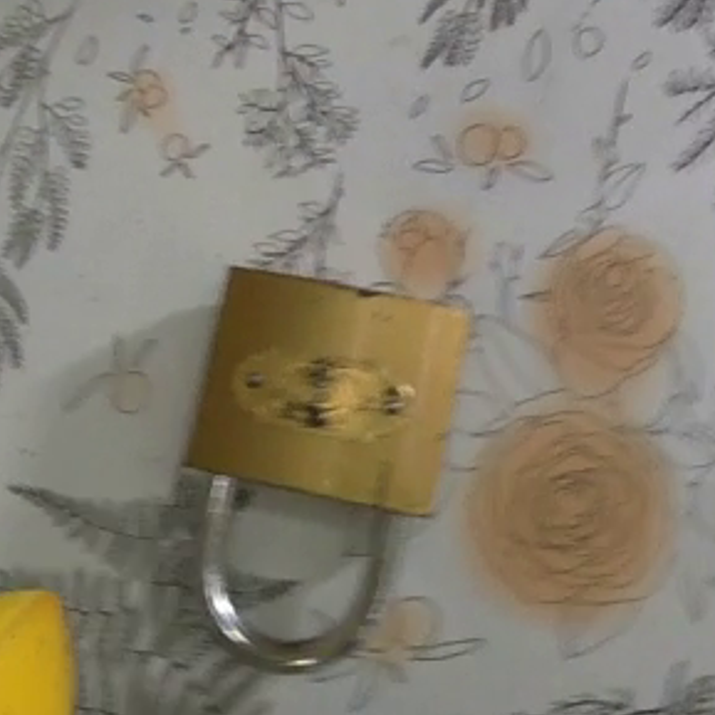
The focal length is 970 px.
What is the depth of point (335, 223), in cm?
20.0
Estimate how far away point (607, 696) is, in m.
0.180
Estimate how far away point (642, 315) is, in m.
0.192
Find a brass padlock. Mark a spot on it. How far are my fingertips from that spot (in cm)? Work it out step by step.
Where the fingertips would meet: pixel (422, 633), depth ≈ 9.4 cm
Brass padlock: pixel (327, 402), depth ≈ 17.5 cm
Forward = object depth − fingertip depth = 17.5 − 9.4 = 8.1 cm
Right of the fingertips ≈ -1.6 cm
Down from the fingertips ≈ -1.2 cm
Total distance = √(forward² + right² + down²) = √(8.1² + (-1.6)² + (-1.2)²) = 8.3 cm
